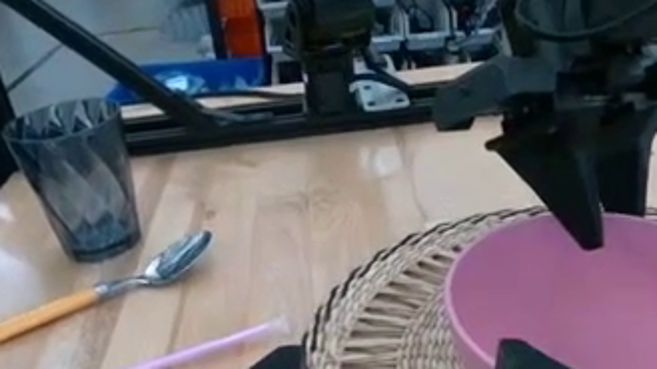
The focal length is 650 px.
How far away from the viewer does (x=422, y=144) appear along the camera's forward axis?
2.190ft

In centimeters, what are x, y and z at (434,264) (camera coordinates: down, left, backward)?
(5.9, -7.7, -46.7)

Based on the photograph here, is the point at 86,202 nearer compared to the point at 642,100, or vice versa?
the point at 642,100

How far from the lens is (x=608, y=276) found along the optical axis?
363mm

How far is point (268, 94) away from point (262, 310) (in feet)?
1.274

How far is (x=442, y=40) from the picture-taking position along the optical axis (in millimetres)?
2269

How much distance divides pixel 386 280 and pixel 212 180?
0.845 feet

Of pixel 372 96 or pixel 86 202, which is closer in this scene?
pixel 86 202

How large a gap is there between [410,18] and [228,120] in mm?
1749

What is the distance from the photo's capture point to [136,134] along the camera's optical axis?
0.727m

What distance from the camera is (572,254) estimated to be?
36.7 cm

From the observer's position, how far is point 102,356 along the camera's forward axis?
422 mm

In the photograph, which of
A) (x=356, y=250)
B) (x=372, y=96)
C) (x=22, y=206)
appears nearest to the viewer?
(x=356, y=250)

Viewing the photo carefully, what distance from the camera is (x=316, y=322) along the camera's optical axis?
0.421m

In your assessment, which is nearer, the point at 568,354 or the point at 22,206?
the point at 568,354

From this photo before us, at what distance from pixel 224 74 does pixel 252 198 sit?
1.815 metres

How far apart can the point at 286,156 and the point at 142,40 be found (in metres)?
3.063

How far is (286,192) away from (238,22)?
2081mm

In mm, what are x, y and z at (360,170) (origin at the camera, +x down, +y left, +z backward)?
(-12, -31, -630)

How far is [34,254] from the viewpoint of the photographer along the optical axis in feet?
1.816

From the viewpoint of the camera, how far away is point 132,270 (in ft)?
1.687

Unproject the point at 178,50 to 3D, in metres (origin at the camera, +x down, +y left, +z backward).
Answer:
(-0.633, 0.719, -3.194)

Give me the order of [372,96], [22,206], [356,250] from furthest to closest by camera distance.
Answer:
[372,96] → [22,206] → [356,250]
